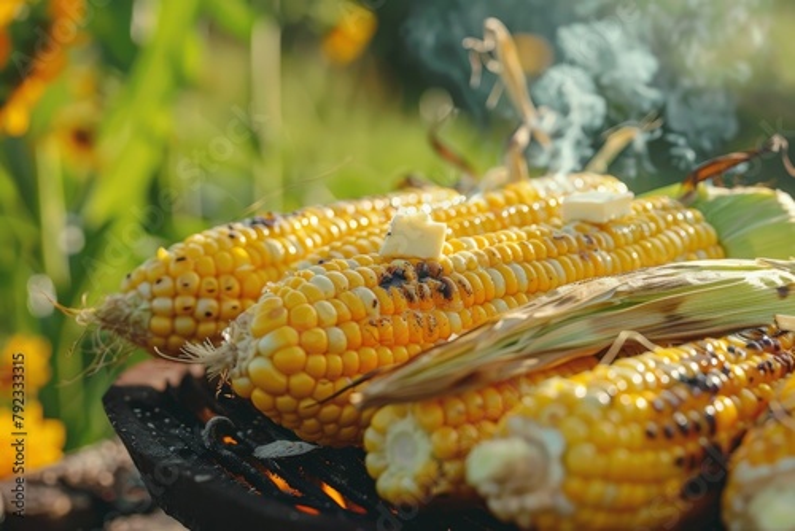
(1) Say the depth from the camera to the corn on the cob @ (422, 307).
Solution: 54.2 cm
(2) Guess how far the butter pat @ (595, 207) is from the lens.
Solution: 59.9 cm
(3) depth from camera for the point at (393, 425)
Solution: 48.7 cm
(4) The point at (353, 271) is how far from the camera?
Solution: 54.6 cm
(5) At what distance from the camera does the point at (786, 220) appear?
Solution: 62.7 cm
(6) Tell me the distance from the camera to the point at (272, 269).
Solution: 61.5 cm
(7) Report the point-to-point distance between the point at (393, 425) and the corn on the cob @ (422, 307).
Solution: 6.6 cm
